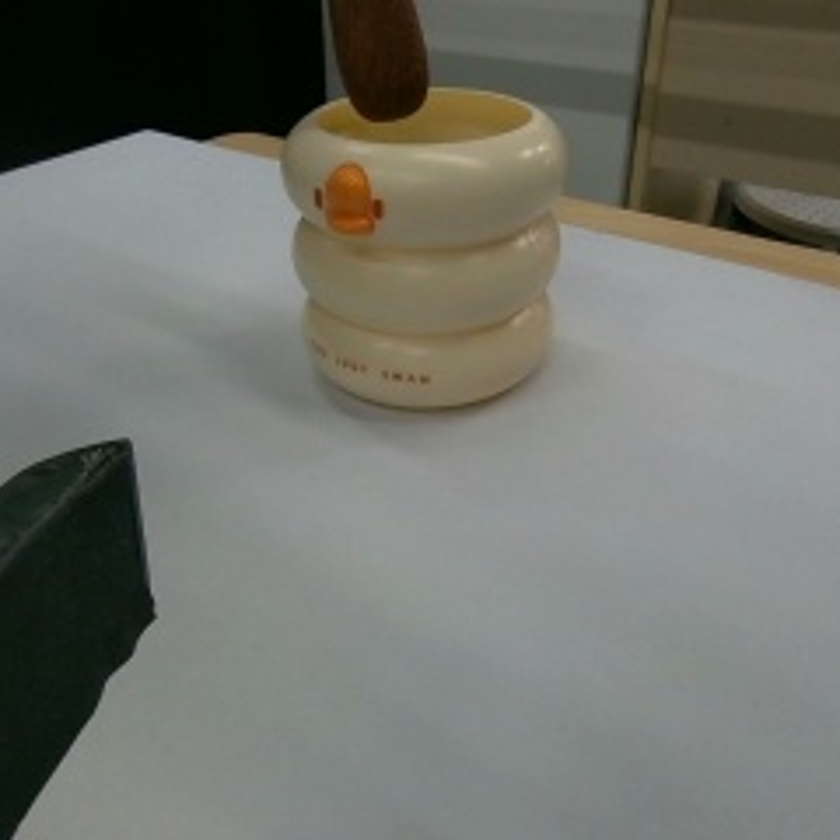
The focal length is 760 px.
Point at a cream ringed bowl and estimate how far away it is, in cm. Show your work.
Pixel: (439, 180)
Edges: (281, 168), (565, 168)
Apparent span = 565 - 281 = 284 px
Actual span: about 9.8 cm
Distance = focal length * actual span / apparent span = 760 * 9.8 / 284 = 26.2 cm
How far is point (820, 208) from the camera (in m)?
1.81
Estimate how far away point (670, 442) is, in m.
0.28
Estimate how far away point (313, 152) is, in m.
0.25
